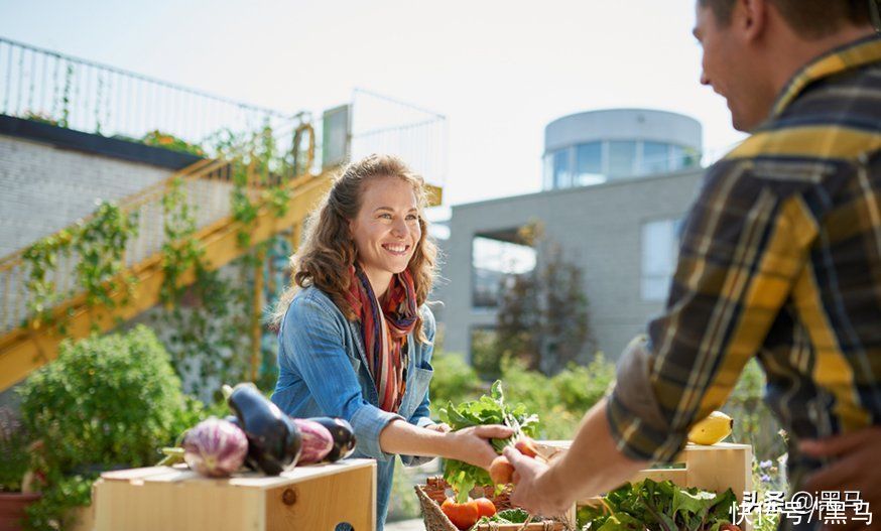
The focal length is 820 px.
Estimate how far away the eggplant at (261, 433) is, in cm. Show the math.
Edge pixels: (247, 383), (277, 475)
True span ≈ 21.5 cm
Span in the image = √((277 - 247)² + (475 - 383)²) = 97 px
Depth = focal length · true span / span in the image = 820 · 21.5 / 97 = 181.8 cm
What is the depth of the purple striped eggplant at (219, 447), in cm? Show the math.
Edge pixels: (182, 447), (248, 447)
True span ≈ 14.0 cm
Span in the image = 248 - 182 = 66 px
Depth = focal length · true span / span in the image = 820 · 14.0 / 66 = 173.9 cm
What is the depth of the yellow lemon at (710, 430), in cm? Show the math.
Edge pixels: (689, 443), (727, 414)
True span ≈ 16.8 cm
Span in the image = √((727 - 689)² + (443 - 414)²) = 48 px
Depth = focal length · true span / span in the image = 820 · 16.8 / 48 = 287.0 cm
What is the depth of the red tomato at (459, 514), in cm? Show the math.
Edge pixels: (441, 509), (478, 509)
True span ≈ 12.8 cm
Span in the image = 478 - 441 = 37 px
Depth = focal length · true span / span in the image = 820 · 12.8 / 37 = 283.7 cm
